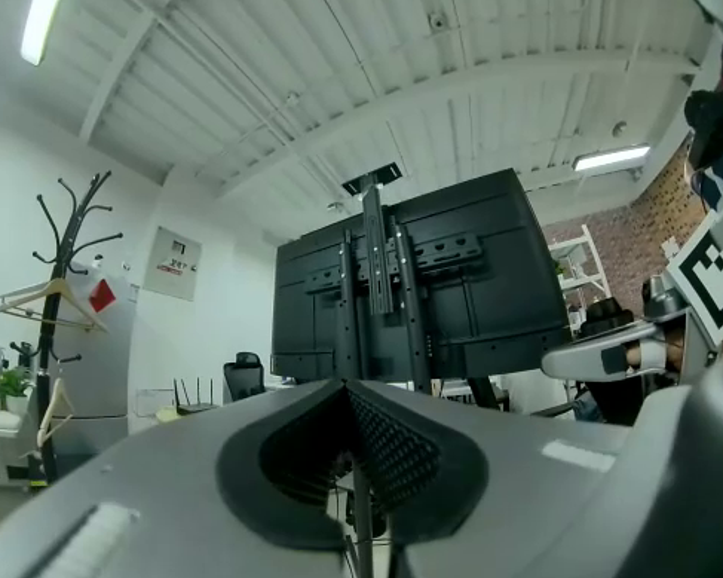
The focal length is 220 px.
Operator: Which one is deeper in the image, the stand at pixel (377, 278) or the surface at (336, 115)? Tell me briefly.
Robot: the surface at (336, 115)
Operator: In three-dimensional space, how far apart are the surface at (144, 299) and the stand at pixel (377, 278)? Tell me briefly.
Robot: Just about 1.86 metres.
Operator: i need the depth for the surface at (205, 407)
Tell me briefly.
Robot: Around 1.16 metres.
